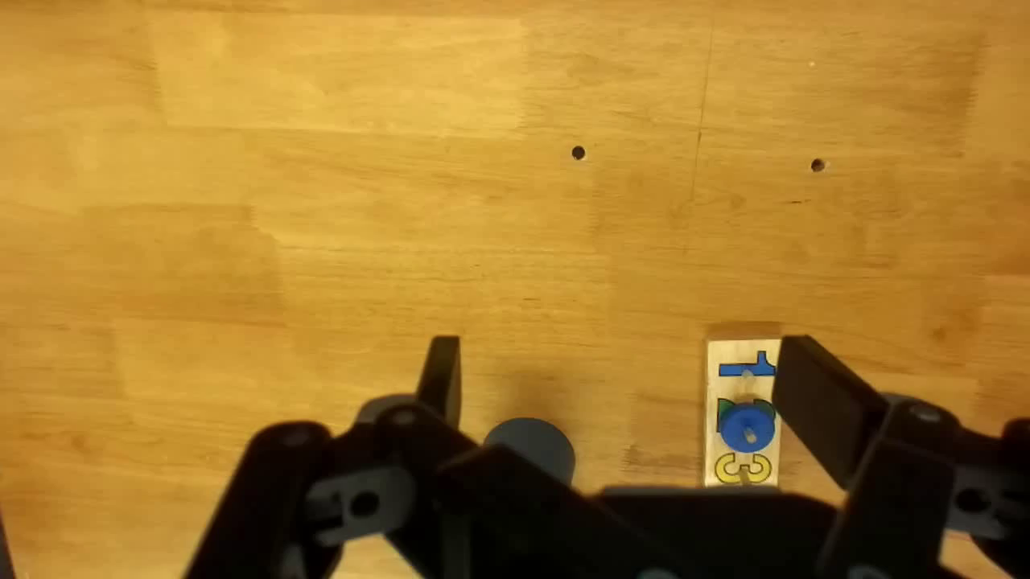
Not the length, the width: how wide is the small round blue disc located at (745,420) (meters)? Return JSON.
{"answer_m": 0.039}
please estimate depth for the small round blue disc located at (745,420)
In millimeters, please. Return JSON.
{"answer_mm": 437}
